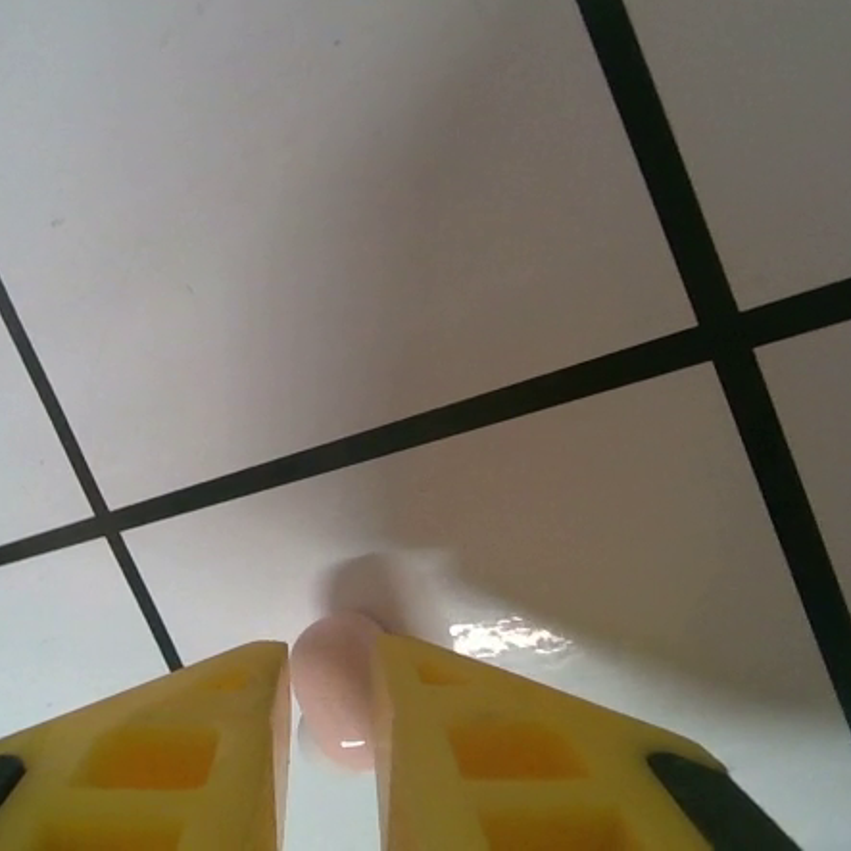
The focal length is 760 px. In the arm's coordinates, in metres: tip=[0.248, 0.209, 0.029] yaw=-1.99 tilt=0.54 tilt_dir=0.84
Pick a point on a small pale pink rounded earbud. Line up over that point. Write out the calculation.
Small pale pink rounded earbud: at (335, 717)
Where the gripper would land: (393, 604)
Offset right in the image ≈ -0.006 m
Offset up in the image ≈ -0.017 m
Image right, in the arm's axes = (cos(yaw), sin(yaw)) = (cos(-1.99), sin(-1.99)) = (-0.407, -0.913)
Image up, in the arm's axes = (-sin(yaw), cos(yaw)) = (0.913, -0.407)
Move = offset right * image right + offset up * image up = -0.006 * (-0.407, -0.913) + (-0.017) * (0.913, -0.407) = (-0.013, 0.012) m
New position = tip + move = (0.248, 0.209) + (-0.013, 0.012) = (0.235, 0.221) m
Distance to move = sqrt((-0.013)^2 + 0.012^2) = 0.018 m
Lined up before moving (within 0.02 m)? 0.018 < 0.02, so yes
